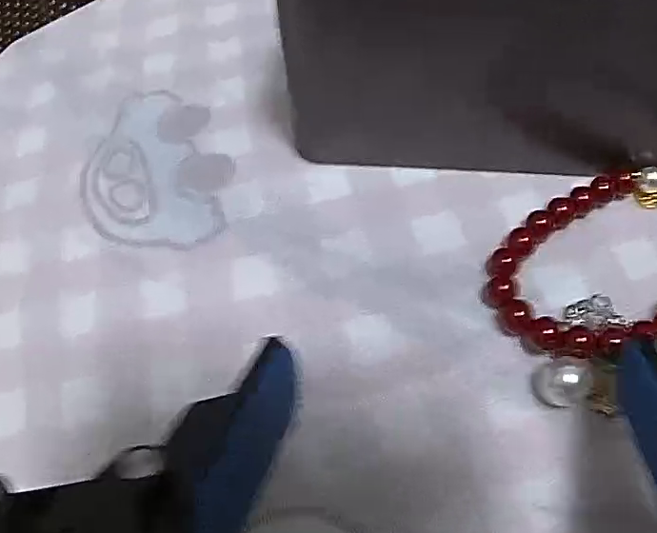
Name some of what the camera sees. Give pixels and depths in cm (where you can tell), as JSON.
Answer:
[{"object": "grey metal box", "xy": [533, 64], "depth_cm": 12.4}, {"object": "pearl earring", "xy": [567, 383], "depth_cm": 12.0}, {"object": "round checked table", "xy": [9, 254], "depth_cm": 15.6}, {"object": "red bead bracelet", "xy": [600, 264]}]

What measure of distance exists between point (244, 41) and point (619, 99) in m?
0.13

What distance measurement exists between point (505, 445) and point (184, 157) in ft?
0.39

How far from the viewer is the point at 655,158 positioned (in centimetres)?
14.3

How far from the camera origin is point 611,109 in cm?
13.1

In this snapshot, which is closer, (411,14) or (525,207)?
(411,14)

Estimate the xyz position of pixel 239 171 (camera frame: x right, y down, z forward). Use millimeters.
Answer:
(-26, -26, 165)

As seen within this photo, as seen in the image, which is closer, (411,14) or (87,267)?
(411,14)

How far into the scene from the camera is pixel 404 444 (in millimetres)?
120

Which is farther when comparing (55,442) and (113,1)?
(113,1)

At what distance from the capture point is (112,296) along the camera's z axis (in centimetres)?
14.6

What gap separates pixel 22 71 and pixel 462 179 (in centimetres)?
17.7

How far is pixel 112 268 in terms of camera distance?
151 millimetres

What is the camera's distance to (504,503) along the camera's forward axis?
0.11 meters

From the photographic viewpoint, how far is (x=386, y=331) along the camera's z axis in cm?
13.5

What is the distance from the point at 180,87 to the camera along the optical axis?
188mm

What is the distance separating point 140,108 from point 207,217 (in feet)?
0.18

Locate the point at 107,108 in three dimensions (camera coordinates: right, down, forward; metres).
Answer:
(-0.078, -0.051, 0.186)
